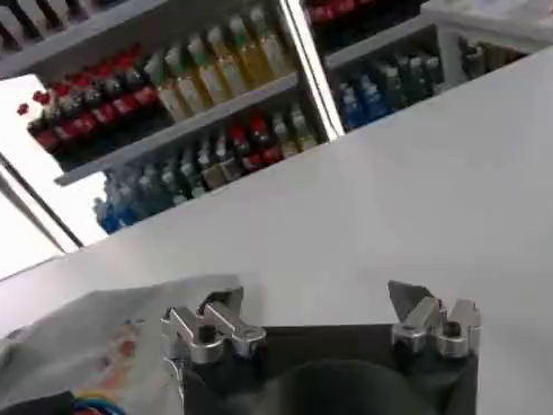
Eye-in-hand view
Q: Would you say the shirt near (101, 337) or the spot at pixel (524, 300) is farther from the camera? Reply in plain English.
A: The shirt near (101, 337) is farther.
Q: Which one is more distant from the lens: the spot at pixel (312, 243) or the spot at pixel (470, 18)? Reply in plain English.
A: The spot at pixel (470, 18).
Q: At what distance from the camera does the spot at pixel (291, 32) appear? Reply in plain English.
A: I'd say 104.0 cm.
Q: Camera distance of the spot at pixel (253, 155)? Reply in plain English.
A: The depth is 130.8 cm.
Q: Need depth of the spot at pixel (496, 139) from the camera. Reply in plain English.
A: 37.2 cm from the camera.
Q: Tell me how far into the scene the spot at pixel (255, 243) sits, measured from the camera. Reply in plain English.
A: I'd estimate 40.2 cm.
